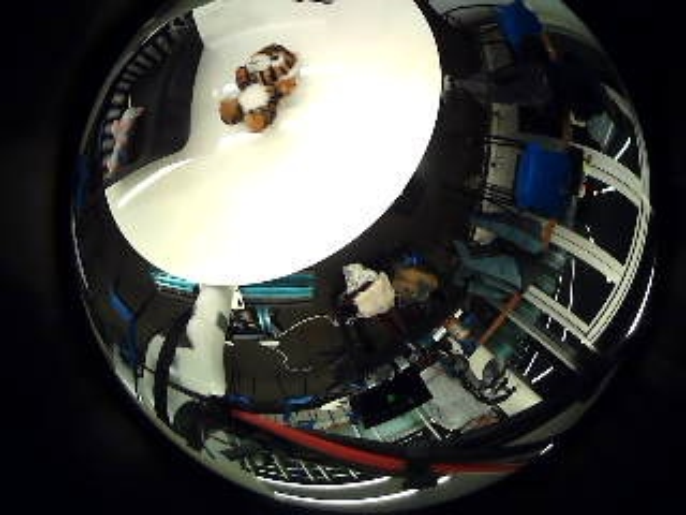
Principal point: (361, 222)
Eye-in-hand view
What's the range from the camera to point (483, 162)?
Around 169.9 cm.
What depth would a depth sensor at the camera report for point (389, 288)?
Close to 122.0 cm.
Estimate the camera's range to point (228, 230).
That's 27.2 cm.
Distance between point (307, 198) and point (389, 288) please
Somewhere around 112.4 cm.
